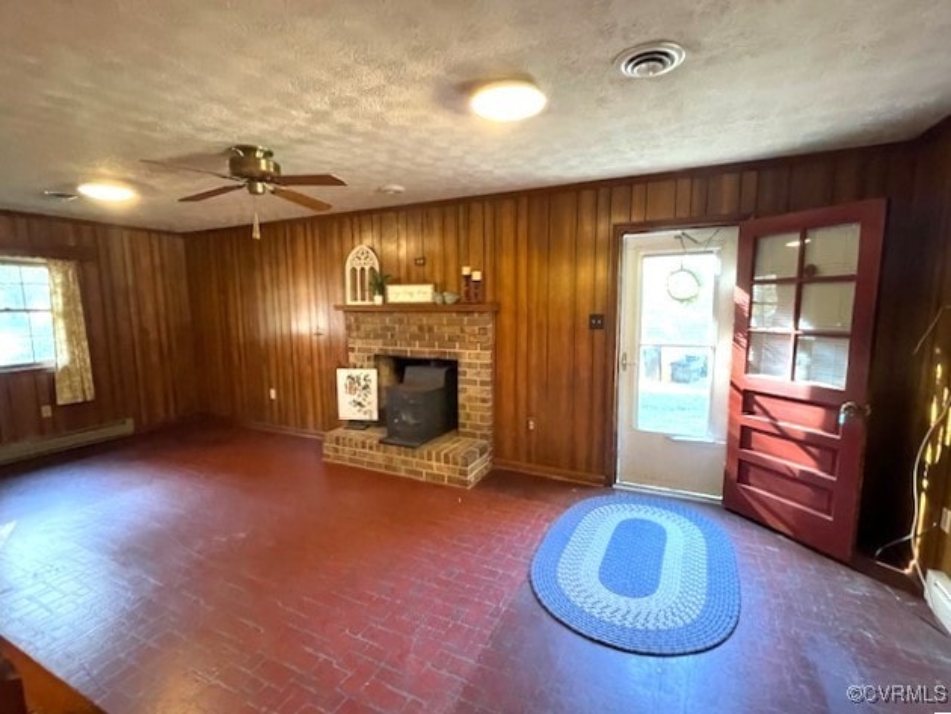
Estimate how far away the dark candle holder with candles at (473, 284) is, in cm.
391.8
